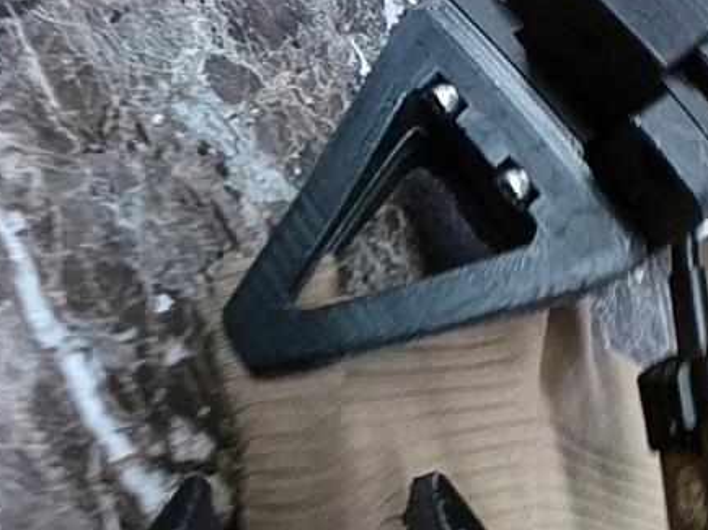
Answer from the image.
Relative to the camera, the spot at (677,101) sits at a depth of 0.07 m.
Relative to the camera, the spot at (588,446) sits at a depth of 0.18 m.
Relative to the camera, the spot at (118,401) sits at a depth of 0.11 m.
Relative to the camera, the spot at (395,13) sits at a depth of 0.20 m.
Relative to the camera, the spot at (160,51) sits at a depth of 0.14 m.
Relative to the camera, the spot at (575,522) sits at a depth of 0.16 m.
